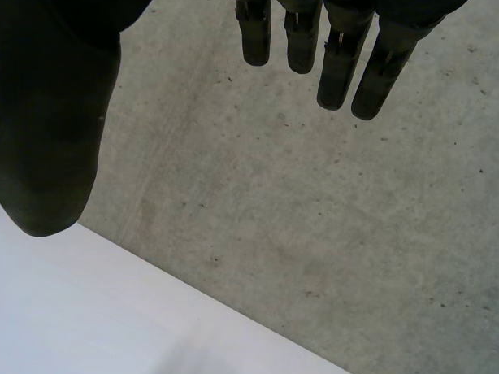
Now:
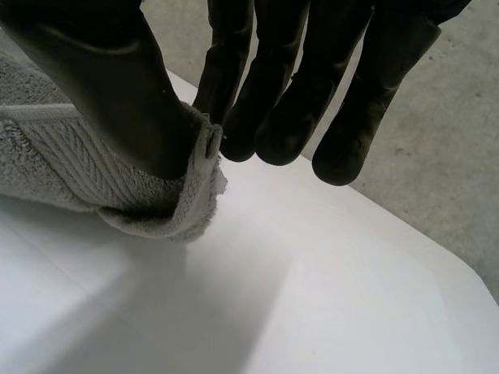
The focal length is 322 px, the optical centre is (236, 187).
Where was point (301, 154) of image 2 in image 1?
[222, 303]
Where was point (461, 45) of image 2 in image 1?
[341, 205]
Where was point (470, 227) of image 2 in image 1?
[382, 358]
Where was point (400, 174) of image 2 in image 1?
[313, 314]
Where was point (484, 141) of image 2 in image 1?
[375, 280]
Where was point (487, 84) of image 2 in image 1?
[366, 234]
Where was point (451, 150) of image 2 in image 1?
[351, 290]
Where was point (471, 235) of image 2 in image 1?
[384, 365]
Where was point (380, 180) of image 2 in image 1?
[297, 321]
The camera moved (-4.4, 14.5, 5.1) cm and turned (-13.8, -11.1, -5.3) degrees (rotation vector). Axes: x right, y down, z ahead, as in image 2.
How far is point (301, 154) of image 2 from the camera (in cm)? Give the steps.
Match in image 1: (222, 303)
Lens distortion: small
With the camera's turn undone = (222, 303) rotated by (13.8, 11.1, 5.3) degrees = (277, 222)
Shift in y = 222 - 154 = 68 px
Pixels from centre = 222 - 187 = 35 px
Depth = (focal length × move down - pixels from centre × move ahead) / shift = (322 × 14.5 - 35 × 5.1) / 68 = (4669 - 178.5) / 68 = 4490.5 / 68 = 66.0 cm
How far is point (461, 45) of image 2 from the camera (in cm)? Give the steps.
Match in image 1: (341, 205)
Lens distortion: small
With the camera's turn undone = (341, 205) rotated by (13.8, 11.1, 5.3) degrees = (419, 139)
Shift in y = 139 - 45 = 94 px
Pixels from centre = 139 - 187 = -48 px
Depth = (focal length × move down - pixels from centre × move ahead) / shift = (322 × 14.5 - (-48) × 5.1) / 94 = (4669 - (-244.8)) / 94 = 4913.8 / 94 = 52.3 cm
